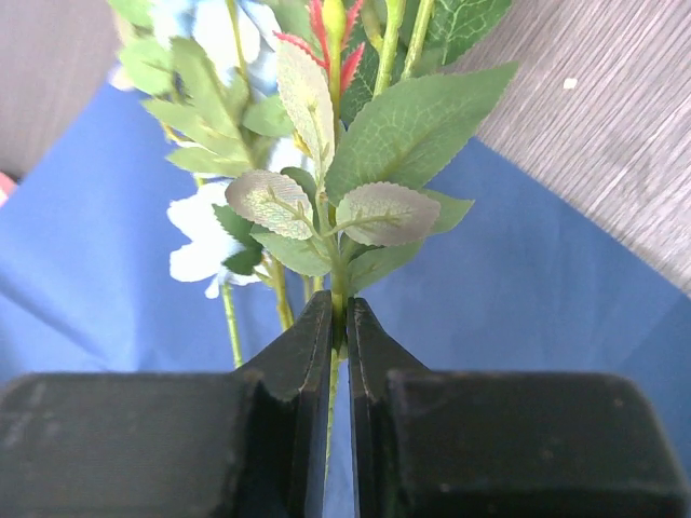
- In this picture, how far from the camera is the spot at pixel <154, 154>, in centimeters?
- approximately 27.7 centimeters
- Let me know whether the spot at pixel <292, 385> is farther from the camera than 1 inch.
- yes
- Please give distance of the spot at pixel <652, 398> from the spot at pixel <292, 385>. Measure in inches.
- approximately 5.6 inches
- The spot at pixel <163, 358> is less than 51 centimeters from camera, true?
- yes
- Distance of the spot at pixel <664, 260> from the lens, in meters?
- approximately 0.171 meters
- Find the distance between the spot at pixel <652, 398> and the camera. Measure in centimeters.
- approximately 14.8 centimeters
